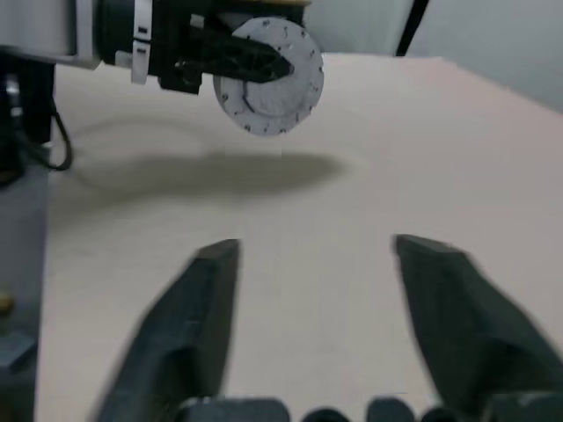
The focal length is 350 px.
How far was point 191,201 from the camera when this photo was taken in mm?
263

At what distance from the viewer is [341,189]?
12.15 inches

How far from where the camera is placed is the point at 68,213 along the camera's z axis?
23.7 cm

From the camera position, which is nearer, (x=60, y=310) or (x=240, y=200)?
(x=60, y=310)

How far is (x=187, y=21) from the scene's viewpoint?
22.1cm

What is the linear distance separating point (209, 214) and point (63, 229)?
0.096 metres

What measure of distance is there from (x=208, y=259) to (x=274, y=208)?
195 mm

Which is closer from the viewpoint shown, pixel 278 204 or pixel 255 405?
pixel 255 405

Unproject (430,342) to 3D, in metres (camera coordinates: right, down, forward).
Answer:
(0.035, 0.029, 0.077)

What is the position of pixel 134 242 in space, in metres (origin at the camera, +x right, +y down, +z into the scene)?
(-0.094, 0.020, 0.227)

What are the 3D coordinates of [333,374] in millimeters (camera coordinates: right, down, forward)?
(29, 83, 175)

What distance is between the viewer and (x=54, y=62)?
0.720 ft

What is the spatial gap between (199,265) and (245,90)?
0.210m

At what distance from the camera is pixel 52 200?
0.243 metres

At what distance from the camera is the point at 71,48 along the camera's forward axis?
214mm

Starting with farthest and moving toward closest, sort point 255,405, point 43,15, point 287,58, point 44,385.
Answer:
1. point 287,58
2. point 43,15
3. point 44,385
4. point 255,405

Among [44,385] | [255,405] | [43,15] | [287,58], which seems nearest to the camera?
[255,405]

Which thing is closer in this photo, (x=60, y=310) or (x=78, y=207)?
(x=60, y=310)

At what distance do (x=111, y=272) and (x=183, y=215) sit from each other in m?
0.065

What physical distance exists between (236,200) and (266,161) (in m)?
0.067

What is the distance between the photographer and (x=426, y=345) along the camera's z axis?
0.258 feet

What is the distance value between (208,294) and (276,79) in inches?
8.60

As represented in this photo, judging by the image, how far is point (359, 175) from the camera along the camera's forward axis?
0.332m
